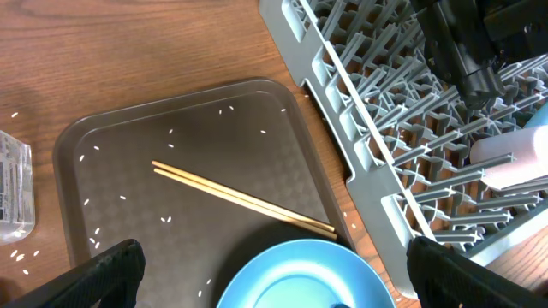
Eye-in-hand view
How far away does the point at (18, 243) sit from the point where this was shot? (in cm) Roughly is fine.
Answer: 29 cm
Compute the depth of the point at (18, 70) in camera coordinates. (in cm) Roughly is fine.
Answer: 35 cm
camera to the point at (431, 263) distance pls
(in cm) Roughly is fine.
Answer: 8 cm
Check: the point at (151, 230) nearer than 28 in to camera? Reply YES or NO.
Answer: YES
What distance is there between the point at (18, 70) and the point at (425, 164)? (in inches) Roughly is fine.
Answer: 22 in
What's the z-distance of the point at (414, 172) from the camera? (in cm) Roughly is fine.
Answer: 38 cm
